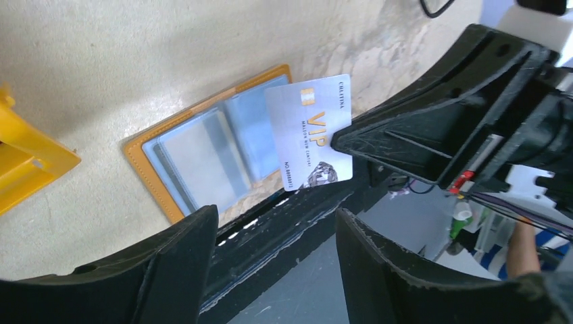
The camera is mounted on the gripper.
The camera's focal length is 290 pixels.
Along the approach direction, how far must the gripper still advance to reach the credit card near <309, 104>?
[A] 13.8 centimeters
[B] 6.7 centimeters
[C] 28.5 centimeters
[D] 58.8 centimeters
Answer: [B]
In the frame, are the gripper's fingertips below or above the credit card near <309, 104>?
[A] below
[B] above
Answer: [A]
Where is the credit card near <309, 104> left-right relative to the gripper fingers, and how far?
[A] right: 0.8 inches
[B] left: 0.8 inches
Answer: [A]
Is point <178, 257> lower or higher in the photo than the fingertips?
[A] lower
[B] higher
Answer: [A]
